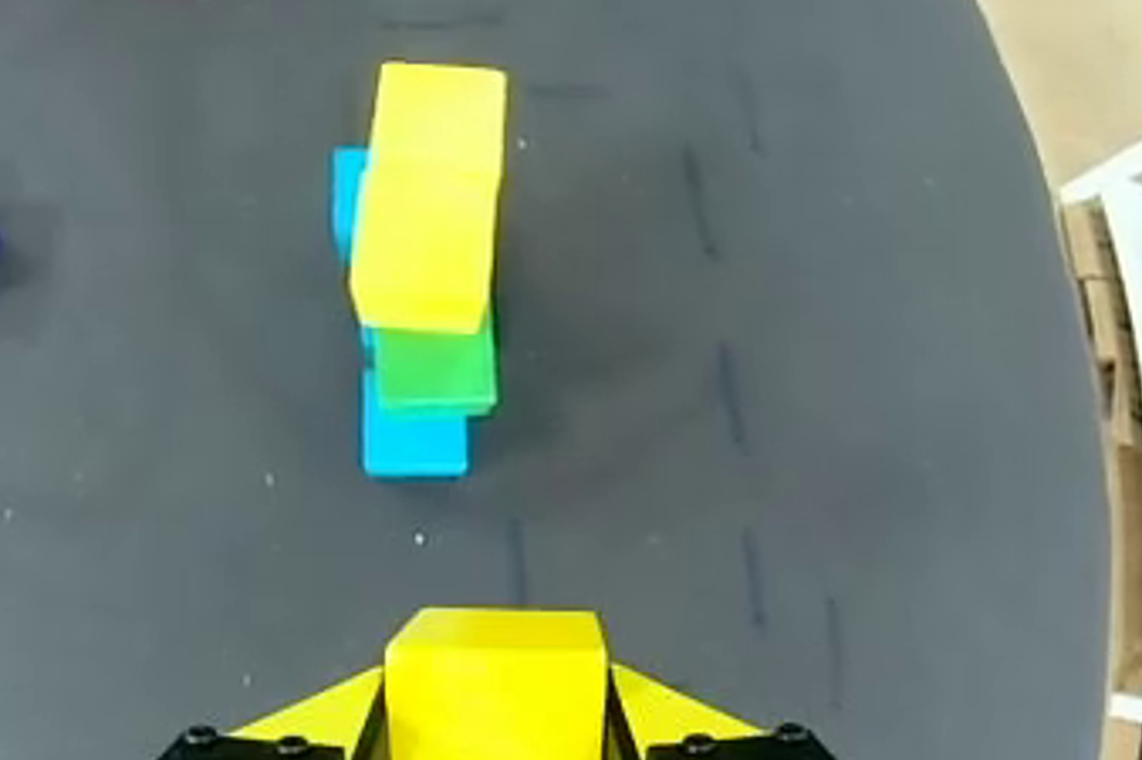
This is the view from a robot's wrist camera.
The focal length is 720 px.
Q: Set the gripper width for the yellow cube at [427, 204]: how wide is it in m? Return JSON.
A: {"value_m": 0.029}
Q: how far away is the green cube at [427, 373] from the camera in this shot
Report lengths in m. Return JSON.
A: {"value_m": 0.176}
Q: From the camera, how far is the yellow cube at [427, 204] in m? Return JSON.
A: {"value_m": 0.152}
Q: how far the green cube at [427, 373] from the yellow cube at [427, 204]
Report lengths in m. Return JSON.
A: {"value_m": 0.043}
